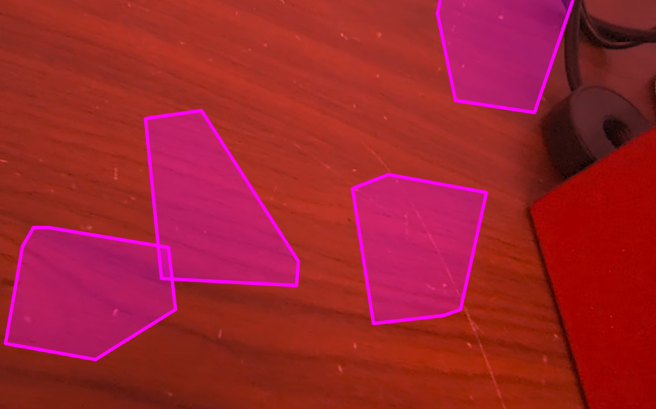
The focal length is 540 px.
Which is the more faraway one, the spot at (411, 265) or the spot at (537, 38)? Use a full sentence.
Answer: Ranking the spot at (411, 265) and the spot at (537, 38) by depth, the farther comes out as the spot at (537, 38).
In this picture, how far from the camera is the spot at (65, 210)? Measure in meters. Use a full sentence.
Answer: From the viewpoint of this photo, the spot at (65, 210) is 0.167 meters away.
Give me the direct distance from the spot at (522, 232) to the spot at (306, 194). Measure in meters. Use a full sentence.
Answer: The estimated distance from the spot at (306, 194) to the spot at (522, 232) is 0.106 meters.
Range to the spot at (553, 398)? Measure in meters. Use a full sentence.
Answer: Measured from the camera, the spot at (553, 398) is 0.221 meters away.
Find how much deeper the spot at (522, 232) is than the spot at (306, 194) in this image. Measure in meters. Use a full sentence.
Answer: The distance from the camera to the spot at (522, 232) minus the distance to the spot at (306, 194) comes out to 0.043 meters.
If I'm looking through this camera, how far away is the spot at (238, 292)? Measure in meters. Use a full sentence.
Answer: In this image, the depth of the spot at (238, 292) is roughly 0.182 meters.
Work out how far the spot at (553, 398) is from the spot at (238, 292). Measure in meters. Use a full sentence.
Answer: The Euclidean distance from the spot at (553, 398) to the spot at (238, 292) measures 0.131 meters.
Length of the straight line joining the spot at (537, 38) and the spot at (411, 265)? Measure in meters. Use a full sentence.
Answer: As the crow flies, the spot at (537, 38) to the spot at (411, 265) is 0.185 meters.
